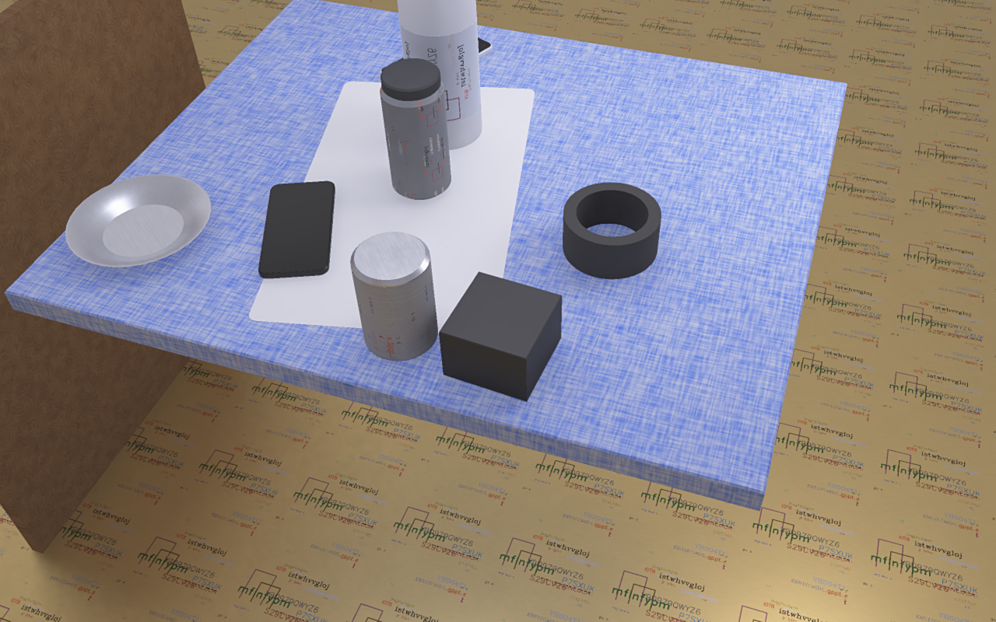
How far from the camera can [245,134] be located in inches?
48.92

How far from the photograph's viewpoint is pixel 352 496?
162.2cm

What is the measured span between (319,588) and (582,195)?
0.79 metres

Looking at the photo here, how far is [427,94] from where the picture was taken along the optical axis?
1.04m

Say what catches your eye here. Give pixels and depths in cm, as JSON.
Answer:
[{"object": "phone", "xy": [298, 230], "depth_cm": 109.7}, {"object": "can", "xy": [395, 295], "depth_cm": 90.0}]

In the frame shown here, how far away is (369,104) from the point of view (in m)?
1.28

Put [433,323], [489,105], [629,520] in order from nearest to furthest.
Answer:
1. [433,323]
2. [489,105]
3. [629,520]

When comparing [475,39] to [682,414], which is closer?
[682,414]

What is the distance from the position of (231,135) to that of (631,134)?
1.637ft

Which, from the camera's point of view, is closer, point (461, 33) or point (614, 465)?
point (614, 465)

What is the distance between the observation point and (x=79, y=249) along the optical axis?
3.516 ft

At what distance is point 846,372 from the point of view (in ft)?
5.82

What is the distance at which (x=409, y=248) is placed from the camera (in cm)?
91.9

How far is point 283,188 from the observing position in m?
1.15

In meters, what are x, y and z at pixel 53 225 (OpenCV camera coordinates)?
(-0.639, -0.123, 1.421)

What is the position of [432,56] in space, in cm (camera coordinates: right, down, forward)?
(-7.4, -28.7, 111.3)

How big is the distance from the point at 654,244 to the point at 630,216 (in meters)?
0.06

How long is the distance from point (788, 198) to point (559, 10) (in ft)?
5.67
